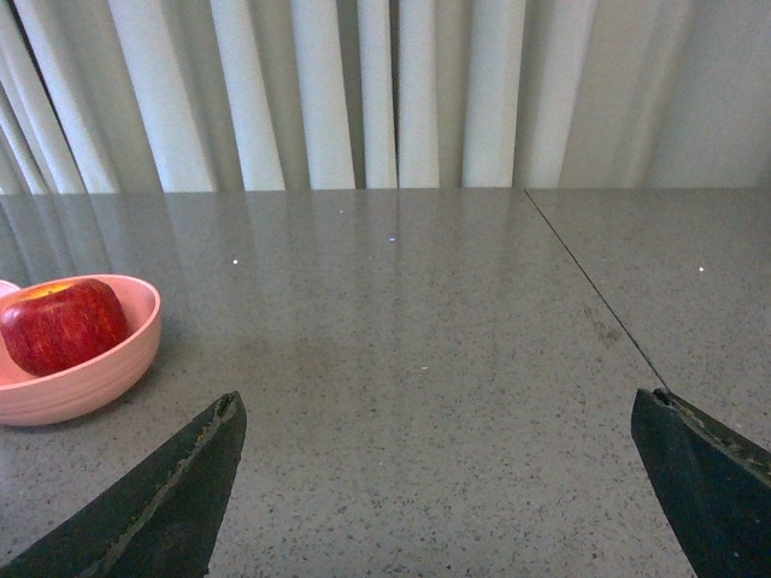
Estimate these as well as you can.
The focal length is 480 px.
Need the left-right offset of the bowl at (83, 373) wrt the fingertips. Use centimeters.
Left 18.6 cm.

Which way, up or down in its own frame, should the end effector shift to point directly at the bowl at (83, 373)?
Down.

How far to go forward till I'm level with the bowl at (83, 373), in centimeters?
14.3 cm.

